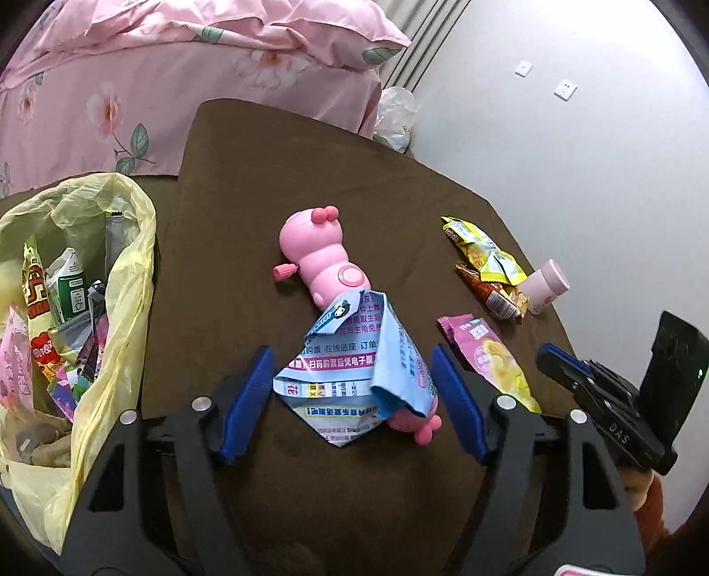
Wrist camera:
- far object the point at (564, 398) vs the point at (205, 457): The point at (564, 398).
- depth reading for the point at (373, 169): 31 cm.
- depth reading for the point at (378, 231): 23 cm.
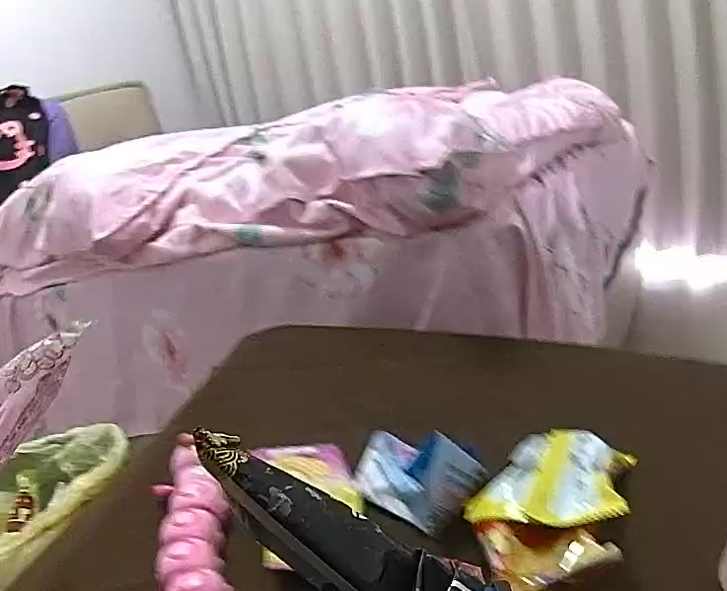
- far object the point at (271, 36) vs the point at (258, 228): The point at (271, 36).
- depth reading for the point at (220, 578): 26 cm.
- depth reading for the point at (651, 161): 207 cm.
